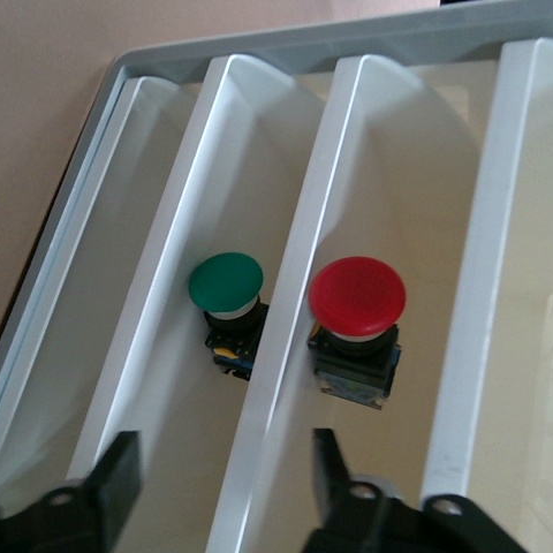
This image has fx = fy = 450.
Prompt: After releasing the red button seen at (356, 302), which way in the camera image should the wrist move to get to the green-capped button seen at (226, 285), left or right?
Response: Left

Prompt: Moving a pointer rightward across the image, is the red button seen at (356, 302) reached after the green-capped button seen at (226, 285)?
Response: Yes

